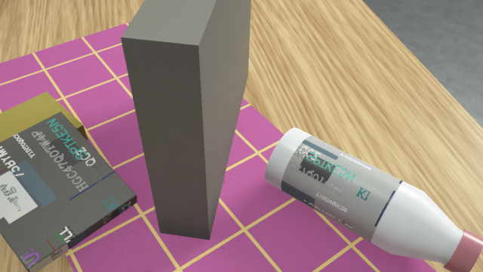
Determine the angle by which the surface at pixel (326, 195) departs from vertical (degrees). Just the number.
26
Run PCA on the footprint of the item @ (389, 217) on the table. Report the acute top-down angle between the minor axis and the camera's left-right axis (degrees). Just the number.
54
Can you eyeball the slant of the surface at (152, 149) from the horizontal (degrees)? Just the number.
90
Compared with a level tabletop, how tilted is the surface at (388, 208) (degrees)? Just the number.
34
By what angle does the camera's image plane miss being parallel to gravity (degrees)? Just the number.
45
